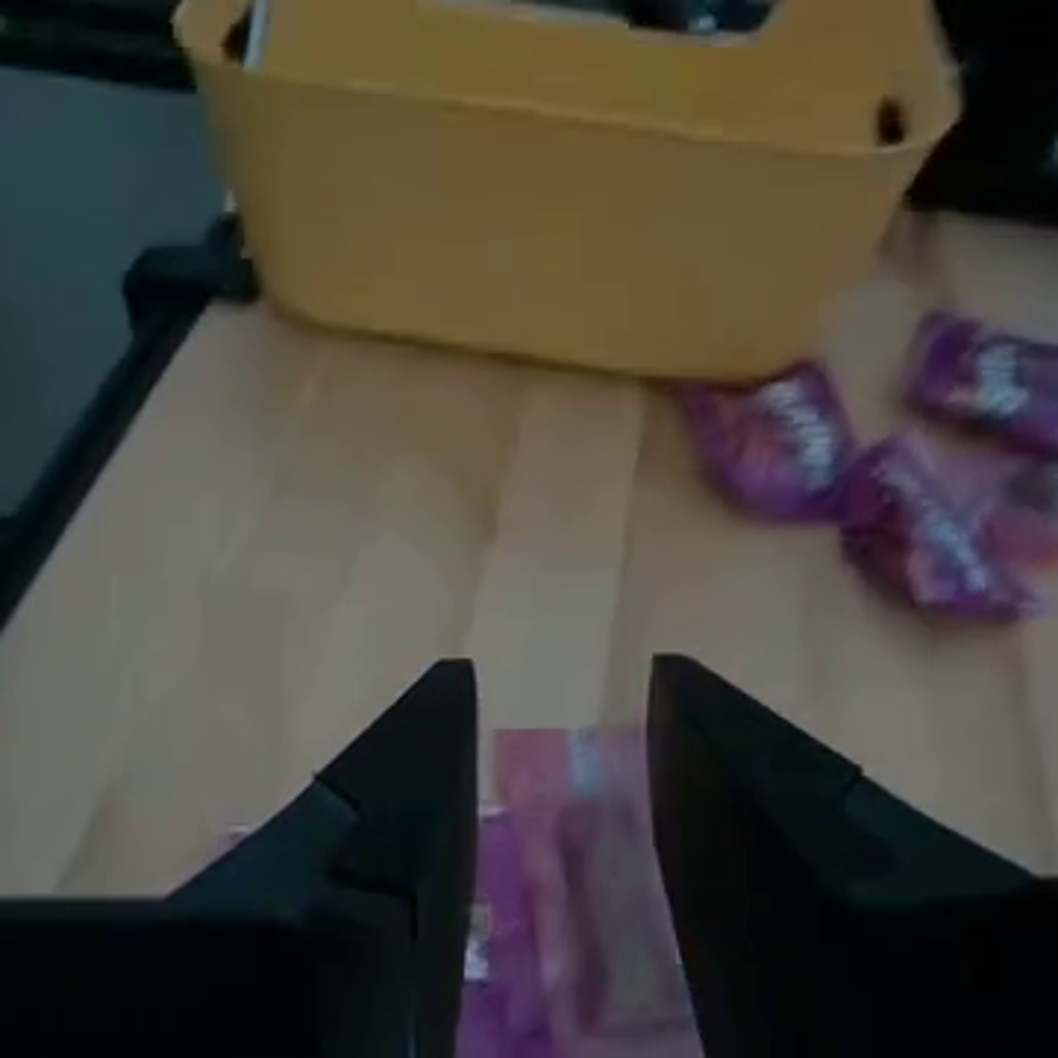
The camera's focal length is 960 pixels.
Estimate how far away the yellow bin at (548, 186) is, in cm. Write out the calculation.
Actual span ≈ 23.7 cm
Opposite edges: (233, 189), (903, 189)
Span in pixels = 903 - 233 = 670 px
Distance = focal length * actual span / span in pixels = 960 * 23.7 / 670 = 34.0 cm
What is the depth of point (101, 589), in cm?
32.2
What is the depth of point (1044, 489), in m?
0.360
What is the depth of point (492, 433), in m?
0.377
